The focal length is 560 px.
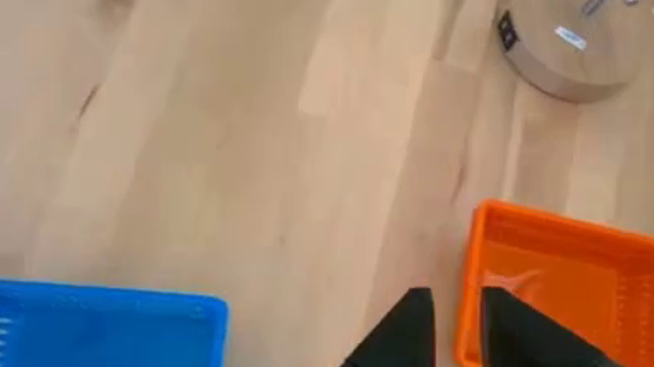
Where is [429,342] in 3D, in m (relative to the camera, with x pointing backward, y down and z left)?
(-0.078, 0.023, -0.015)

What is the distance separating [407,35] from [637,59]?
208 millimetres

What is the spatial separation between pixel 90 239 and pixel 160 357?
98 mm

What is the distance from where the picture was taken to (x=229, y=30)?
47.4 centimetres

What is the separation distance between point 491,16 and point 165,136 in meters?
0.301

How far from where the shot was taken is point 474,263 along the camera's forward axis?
36.1 cm

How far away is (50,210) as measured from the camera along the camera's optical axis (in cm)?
41.8

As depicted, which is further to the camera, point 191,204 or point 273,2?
point 273,2

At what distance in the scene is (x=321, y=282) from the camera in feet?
1.375

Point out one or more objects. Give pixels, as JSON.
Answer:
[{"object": "orange basket", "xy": [572, 312]}]

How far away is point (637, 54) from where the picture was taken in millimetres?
471

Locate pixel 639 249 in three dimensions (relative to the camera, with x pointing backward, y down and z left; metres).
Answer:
(-0.383, 0.049, -0.234)

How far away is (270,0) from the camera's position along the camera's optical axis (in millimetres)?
485

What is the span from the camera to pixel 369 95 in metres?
0.469

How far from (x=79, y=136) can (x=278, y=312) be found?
0.638ft

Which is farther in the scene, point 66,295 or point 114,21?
point 114,21

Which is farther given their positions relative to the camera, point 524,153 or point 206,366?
point 524,153

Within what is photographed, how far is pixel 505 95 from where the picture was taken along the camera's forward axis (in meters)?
0.480
